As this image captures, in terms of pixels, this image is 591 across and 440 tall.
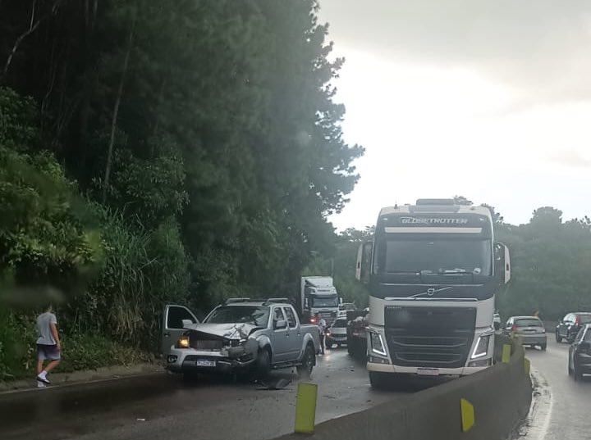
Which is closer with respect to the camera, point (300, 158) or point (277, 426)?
point (277, 426)

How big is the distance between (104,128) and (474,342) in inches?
460

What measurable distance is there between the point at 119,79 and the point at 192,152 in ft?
10.6

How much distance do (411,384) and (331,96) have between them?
938 inches

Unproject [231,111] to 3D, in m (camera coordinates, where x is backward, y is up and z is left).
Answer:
(-22.16, 3.19, 1.87)

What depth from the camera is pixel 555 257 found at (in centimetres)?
7775

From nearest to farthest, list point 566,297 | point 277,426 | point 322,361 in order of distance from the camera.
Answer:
point 277,426
point 322,361
point 566,297

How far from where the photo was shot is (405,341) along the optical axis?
48.3ft

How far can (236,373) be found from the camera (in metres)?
15.9

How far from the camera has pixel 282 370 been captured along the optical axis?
2050 cm

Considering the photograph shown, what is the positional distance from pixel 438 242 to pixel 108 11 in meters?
10.3

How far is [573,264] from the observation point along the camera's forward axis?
77188 mm

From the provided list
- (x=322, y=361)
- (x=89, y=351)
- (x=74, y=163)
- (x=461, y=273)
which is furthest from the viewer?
(x=322, y=361)

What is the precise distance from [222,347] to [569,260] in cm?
6844

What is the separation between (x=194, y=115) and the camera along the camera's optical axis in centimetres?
2095

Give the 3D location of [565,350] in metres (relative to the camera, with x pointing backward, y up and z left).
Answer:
(-37.38, -6.48, -13.38)

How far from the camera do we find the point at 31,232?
14961 mm

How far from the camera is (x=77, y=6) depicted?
816 inches

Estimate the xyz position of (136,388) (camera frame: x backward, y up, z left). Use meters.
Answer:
(-15.57, -3.50, 3.28)

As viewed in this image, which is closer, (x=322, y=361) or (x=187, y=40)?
(x=187, y=40)

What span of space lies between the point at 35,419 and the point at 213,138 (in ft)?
41.6

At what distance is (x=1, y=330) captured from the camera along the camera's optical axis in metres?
15.2

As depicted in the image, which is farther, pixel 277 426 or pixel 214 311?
pixel 214 311
